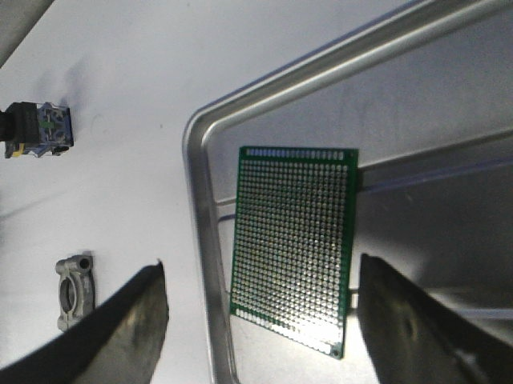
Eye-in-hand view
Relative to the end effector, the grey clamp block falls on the left.
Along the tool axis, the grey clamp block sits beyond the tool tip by 14cm.
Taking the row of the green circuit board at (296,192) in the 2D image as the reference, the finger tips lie below it.
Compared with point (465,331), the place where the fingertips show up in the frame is higher.
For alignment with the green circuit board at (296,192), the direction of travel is right.
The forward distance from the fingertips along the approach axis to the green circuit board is 5cm.
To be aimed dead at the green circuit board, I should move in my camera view up.
